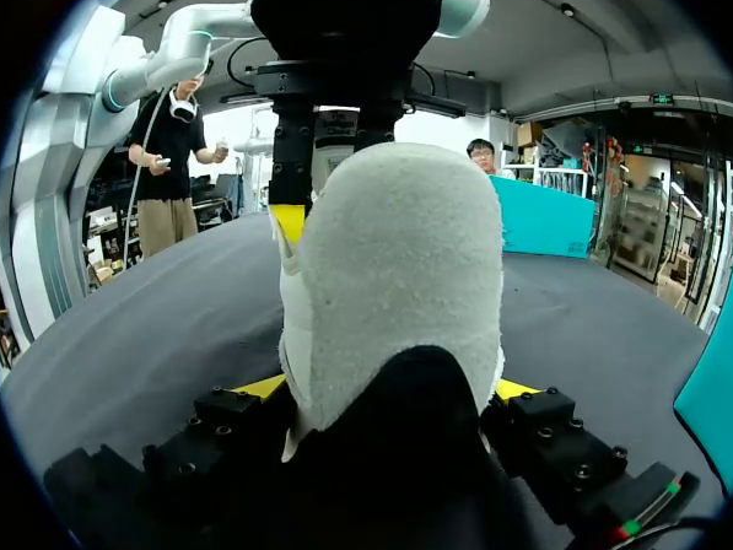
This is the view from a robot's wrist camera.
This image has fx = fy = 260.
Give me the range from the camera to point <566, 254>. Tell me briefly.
Looks like 43.8 cm.
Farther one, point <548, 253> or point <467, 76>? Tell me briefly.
Point <467, 76> is further away.
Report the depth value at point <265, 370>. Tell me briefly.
14.5 cm.
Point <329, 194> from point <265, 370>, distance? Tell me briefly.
They're about 12.5 cm apart.
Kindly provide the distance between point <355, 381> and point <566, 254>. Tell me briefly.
Somewhere around 57.9 cm.
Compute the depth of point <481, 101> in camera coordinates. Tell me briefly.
395.0 cm, roughly.
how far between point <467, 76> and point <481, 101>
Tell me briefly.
I'd say 60.9 cm.
